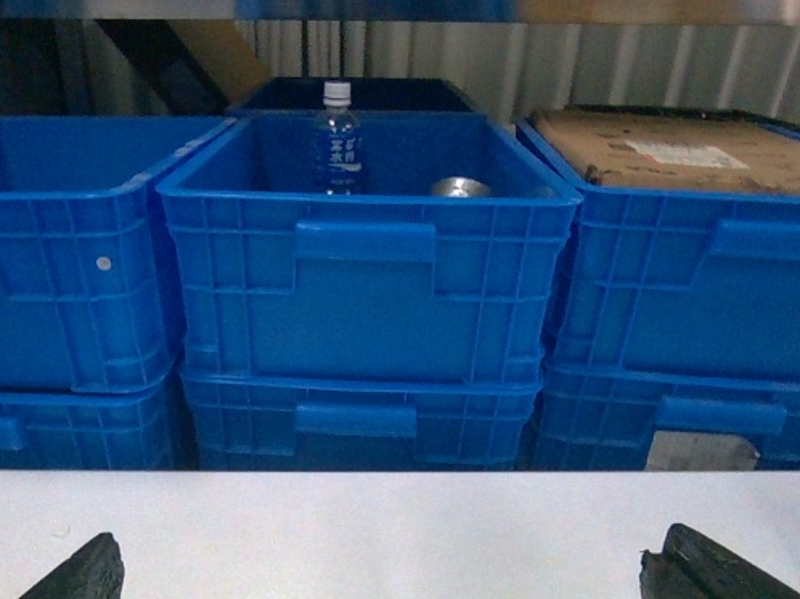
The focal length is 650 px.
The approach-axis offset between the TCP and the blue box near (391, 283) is 40 centimeters.
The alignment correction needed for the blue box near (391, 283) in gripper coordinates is 4 centimeters right and 11 centimeters down.
